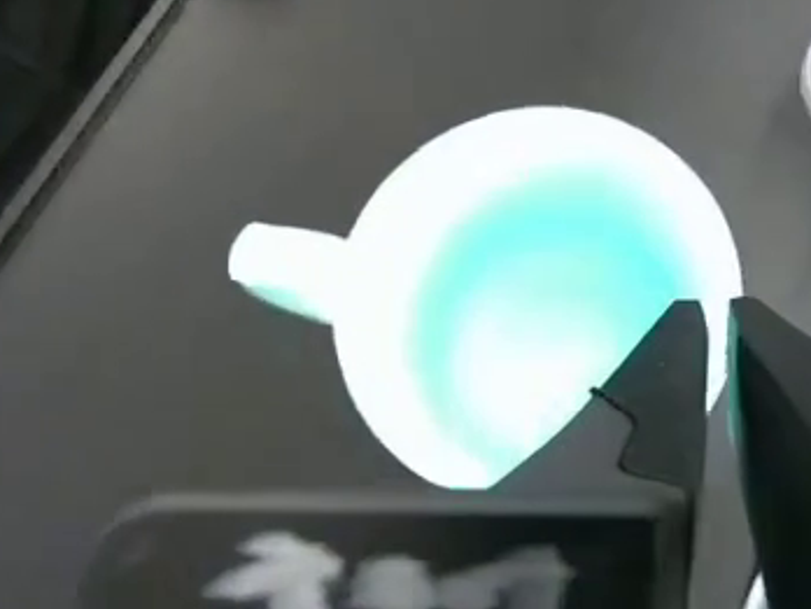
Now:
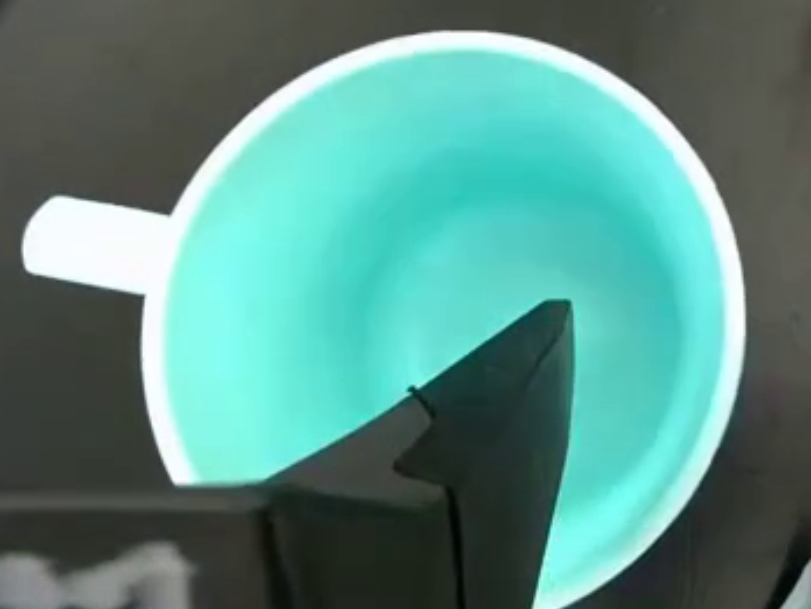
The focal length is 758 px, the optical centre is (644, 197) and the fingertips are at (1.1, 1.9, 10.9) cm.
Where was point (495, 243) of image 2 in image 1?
[546, 274]
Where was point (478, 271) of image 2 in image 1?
[532, 298]
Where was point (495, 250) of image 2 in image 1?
[547, 280]
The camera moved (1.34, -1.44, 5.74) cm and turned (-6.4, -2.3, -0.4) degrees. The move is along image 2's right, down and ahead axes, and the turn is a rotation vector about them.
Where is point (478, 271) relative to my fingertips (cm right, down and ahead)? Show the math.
In image 1: (532, 298)
Lens distortion: small
With the camera's turn undone = (532, 298) rotated by (6.4, 2.3, 0.4) degrees = (563, 212)
Disparity in x = 563 - 478 = 85 px
Pixels from centre = 563 - 644 = -81 px
Depth = (focal length × move right - pixels from centre × move ahead) / disparity = (758 × 1.34 - (-81) × 5.74) / 85 = (1015.72 - (-464.94)) / 85 = 1480.66 / 85 = 17.4 cm
Right of the camera = (x - centre x) × depth / focal length = (478 - 644) × 17.4 / 758 = -3.8 cm
Down from the camera = (y - centre y) × depth / focal length = (271 - 197) × 17.4 / 758 = 1.7 cm
Offset = (right, down, depth) - fingertips = (-3.8, 1.7, 17.4) - (1.1, 1.9, 10.9) = (-4.9, -0.2, 6.5) cm
Would the fingertips close on that exact spot? no
